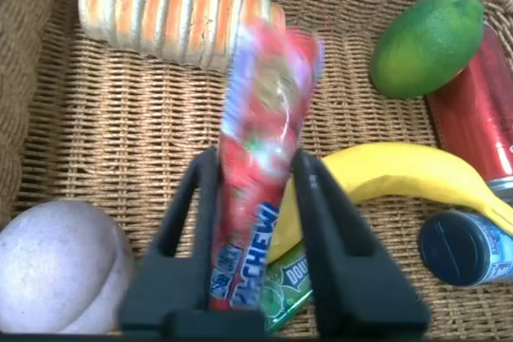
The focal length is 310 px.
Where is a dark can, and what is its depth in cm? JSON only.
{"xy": [473, 256], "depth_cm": 18.8}
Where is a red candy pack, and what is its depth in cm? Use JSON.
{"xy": [256, 108], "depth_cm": 10.6}
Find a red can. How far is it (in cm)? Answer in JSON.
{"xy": [485, 131], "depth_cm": 22.7}
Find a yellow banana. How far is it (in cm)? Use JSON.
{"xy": [378, 169], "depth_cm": 19.9}
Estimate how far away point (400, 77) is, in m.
0.242
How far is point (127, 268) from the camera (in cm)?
14.7
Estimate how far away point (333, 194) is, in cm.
9.7
